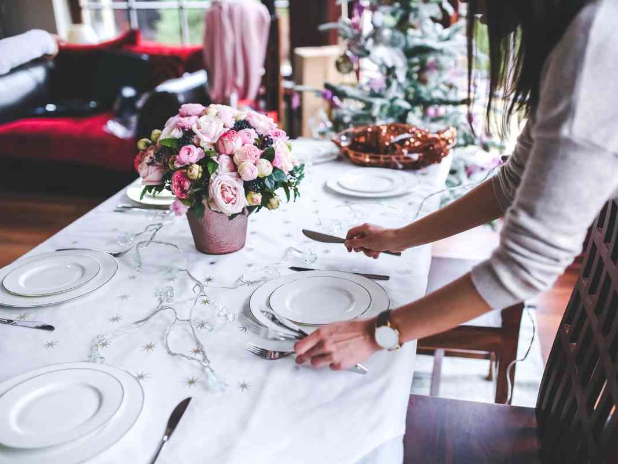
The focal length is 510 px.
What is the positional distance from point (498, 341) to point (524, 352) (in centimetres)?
86

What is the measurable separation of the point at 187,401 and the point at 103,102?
3.74 m

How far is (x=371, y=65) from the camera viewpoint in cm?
311

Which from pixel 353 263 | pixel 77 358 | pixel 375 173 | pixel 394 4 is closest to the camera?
pixel 77 358

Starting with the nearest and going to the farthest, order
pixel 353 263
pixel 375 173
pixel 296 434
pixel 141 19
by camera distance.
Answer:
pixel 296 434 < pixel 353 263 < pixel 375 173 < pixel 141 19

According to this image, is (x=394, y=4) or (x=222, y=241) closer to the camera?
(x=222, y=241)

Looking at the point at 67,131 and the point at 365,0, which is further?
the point at 67,131

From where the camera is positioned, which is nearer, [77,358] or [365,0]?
[77,358]

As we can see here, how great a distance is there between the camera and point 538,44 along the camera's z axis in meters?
0.62

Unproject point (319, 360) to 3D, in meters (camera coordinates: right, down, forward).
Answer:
(0.01, 0.17, 0.69)

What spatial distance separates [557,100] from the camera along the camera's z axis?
0.54 m

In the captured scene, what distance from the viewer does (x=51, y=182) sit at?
368 centimetres

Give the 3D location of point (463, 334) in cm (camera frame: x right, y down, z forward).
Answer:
(38, 26, 127)

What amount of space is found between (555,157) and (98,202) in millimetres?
3537

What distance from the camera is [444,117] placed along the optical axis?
2.62 m

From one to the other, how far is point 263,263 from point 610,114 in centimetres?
68

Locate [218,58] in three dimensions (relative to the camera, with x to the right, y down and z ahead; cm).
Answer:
(-62, -117, 349)

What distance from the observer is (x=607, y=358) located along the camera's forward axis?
2.47ft

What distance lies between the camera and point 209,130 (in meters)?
0.93

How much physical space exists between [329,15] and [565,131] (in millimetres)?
4127

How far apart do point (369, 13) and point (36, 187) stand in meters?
2.63

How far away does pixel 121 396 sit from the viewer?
0.64 m

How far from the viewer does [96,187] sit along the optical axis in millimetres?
3591
